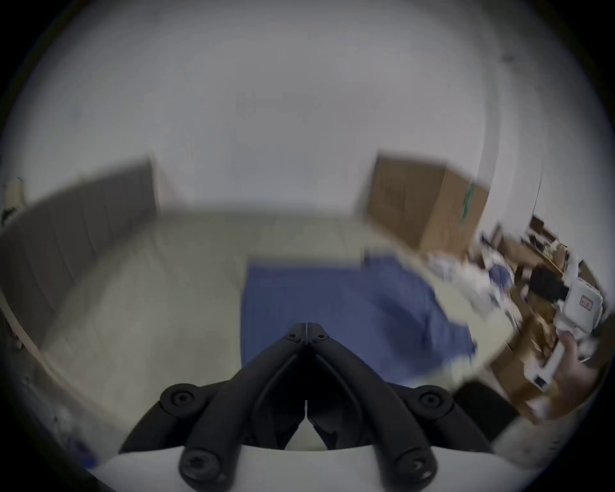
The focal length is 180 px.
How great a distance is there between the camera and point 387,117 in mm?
988

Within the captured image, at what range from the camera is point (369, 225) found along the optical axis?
1113mm

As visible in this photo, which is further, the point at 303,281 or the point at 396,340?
the point at 303,281

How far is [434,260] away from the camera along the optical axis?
78.7 centimetres

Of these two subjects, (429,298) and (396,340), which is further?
(429,298)

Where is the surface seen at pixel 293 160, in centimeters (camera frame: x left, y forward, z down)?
(8.8, 105.2, -53.7)

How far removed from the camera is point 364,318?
1.425ft

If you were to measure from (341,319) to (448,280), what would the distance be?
1.954 feet

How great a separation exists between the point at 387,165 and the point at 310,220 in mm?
650

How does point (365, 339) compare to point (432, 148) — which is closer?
point (365, 339)

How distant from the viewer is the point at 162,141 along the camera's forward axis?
2.588ft

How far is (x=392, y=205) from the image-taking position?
3.378 feet

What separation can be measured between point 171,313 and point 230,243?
0.384 m

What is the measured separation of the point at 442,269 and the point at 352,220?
0.636m

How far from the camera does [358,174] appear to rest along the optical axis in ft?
3.833

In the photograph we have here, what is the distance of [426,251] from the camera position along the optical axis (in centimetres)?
81.8

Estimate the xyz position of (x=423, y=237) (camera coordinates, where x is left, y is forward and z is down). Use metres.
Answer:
(-0.570, 0.785, -0.044)

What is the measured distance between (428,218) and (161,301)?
1.081 metres

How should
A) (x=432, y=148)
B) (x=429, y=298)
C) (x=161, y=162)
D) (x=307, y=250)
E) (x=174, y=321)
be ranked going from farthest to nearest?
(x=432, y=148) → (x=161, y=162) → (x=307, y=250) → (x=429, y=298) → (x=174, y=321)

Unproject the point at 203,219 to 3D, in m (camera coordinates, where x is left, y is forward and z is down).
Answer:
(0.571, 0.887, -0.151)

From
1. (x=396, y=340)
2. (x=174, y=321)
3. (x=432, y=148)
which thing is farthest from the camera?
(x=432, y=148)

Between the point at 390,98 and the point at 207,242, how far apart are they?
57.14 inches

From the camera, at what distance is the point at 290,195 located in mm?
1158
